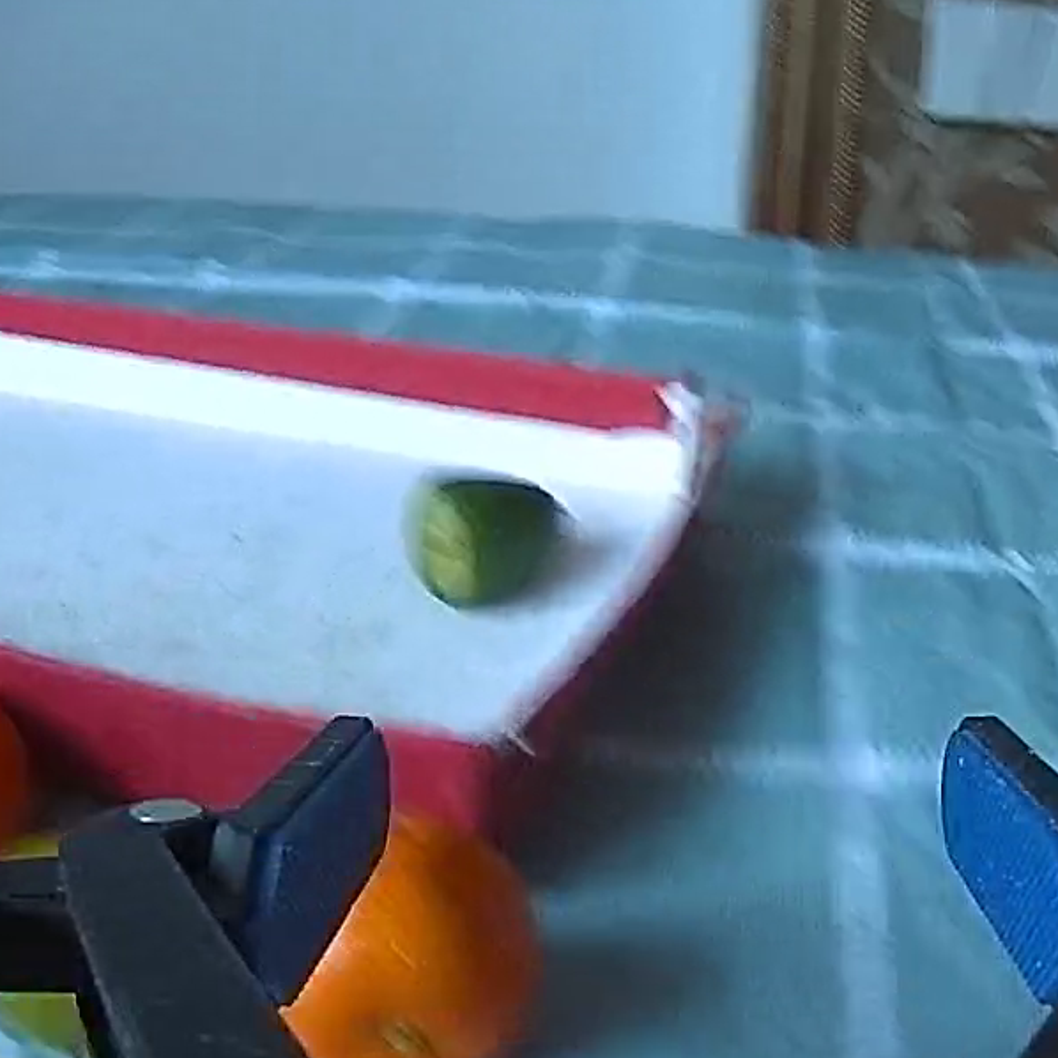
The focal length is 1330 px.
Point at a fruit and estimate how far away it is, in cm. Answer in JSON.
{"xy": [480, 536], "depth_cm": 30.9}
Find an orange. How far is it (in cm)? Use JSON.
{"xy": [420, 993], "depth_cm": 16.0}
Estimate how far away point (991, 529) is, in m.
0.385
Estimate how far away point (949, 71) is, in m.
0.929
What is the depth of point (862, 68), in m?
0.918
